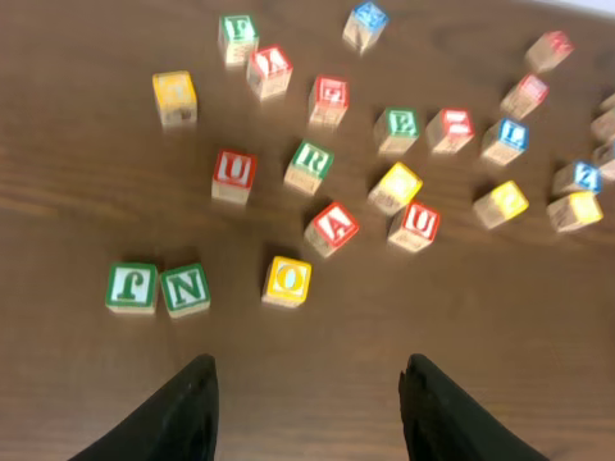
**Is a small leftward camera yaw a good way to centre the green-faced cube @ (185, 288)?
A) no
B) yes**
B)

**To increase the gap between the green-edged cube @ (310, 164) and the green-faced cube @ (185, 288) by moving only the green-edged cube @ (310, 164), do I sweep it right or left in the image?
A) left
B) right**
B)

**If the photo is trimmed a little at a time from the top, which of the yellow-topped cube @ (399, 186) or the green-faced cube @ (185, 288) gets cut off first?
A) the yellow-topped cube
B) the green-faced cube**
A)

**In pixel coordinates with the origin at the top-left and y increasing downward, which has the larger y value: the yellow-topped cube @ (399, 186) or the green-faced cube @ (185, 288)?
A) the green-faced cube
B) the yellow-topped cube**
A)

